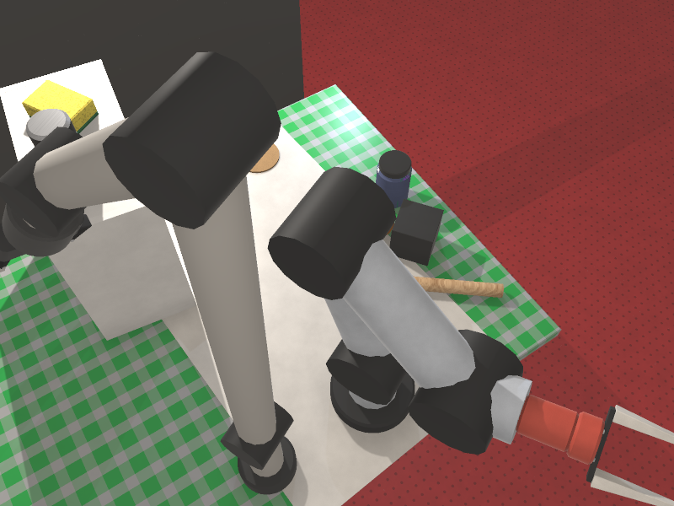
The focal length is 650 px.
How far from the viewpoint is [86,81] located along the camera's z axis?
3.349 ft

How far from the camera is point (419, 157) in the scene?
2533mm

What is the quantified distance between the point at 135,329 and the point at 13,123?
0.38 meters

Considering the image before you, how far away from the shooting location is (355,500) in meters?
1.85

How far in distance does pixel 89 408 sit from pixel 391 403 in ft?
1.60

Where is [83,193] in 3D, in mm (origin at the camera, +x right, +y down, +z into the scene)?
(-184, -43, 471)

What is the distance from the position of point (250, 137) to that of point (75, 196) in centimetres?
20.6

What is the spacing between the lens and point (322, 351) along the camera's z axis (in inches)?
43.58

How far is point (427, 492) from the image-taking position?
1860 millimetres

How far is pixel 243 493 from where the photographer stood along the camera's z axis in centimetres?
98.3

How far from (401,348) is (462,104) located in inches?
83.30

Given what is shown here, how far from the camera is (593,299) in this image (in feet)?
7.22

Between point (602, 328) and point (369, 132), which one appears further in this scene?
point (602, 328)

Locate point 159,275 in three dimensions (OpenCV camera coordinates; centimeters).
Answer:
(-28.2, 3.5, 103.2)

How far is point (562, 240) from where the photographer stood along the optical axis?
232.8 cm

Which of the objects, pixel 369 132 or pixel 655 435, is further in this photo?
pixel 369 132

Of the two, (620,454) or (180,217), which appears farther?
(620,454)
